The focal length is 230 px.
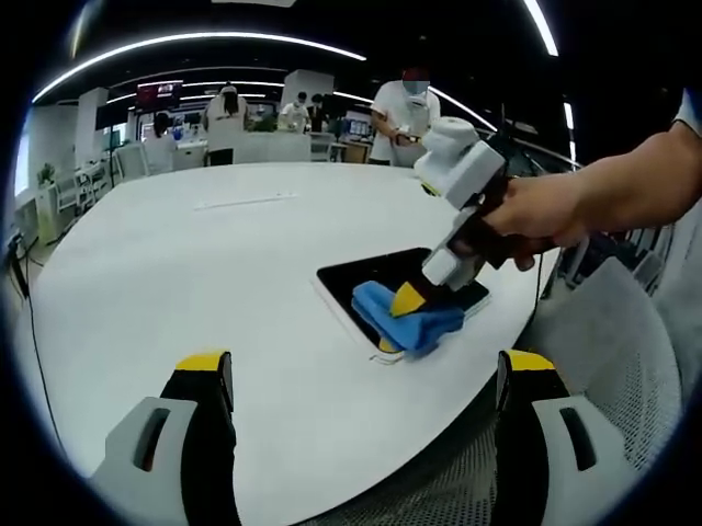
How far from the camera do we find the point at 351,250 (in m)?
0.412

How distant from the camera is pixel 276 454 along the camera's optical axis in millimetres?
122

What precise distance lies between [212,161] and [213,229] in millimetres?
1649

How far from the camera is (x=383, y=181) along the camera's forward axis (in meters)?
1.070

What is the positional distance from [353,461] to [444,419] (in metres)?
0.091

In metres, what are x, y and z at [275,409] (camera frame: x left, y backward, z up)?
(0.070, -0.157, -0.123)

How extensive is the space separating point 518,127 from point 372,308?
5.886 meters

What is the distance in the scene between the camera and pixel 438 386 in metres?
0.198

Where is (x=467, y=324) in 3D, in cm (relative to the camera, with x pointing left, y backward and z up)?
(-14.5, -28.0, -8.4)

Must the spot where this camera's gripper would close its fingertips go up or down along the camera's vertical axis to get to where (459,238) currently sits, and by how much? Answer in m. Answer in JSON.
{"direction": "up", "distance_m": 0.070}

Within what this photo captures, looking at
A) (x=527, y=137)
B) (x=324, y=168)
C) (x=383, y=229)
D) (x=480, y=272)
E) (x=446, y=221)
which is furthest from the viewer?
(x=527, y=137)

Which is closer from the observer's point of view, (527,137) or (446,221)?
(446,221)

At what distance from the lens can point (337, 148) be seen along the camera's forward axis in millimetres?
4076

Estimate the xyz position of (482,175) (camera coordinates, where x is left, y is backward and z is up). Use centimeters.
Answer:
(-9.7, -15.7, 6.9)

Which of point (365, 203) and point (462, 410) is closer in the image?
point (462, 410)

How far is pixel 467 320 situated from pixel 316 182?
74.4cm

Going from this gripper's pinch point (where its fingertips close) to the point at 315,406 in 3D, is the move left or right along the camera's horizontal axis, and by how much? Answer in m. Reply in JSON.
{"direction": "left", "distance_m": 0.035}

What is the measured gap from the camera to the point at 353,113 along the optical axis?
462.9 centimetres

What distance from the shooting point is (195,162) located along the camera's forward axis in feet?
6.433

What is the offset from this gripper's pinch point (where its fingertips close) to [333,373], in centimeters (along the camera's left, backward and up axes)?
(2.2, -7.6, -5.4)

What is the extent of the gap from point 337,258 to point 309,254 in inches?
1.82

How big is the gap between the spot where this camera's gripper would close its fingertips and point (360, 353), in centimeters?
10.9

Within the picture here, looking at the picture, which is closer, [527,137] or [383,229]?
[383,229]

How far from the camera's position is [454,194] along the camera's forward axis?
169 mm

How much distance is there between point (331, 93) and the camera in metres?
4.230

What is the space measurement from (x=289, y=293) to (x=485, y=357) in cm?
25.9

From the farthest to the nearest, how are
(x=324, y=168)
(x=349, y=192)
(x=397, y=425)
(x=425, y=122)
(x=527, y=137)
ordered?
(x=527, y=137) > (x=425, y=122) > (x=324, y=168) > (x=349, y=192) > (x=397, y=425)
